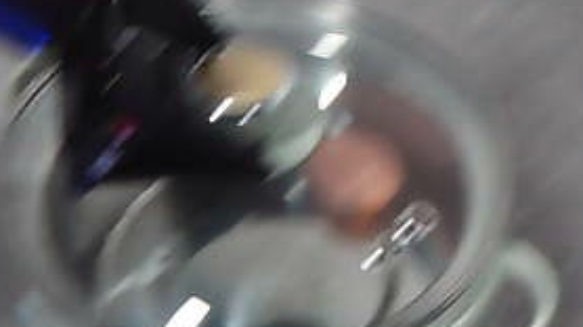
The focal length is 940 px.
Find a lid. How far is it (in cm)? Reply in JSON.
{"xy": [315, 265], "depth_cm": 53.3}
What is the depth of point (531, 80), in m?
0.690
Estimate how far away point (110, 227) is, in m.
0.523
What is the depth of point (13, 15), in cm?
37.4
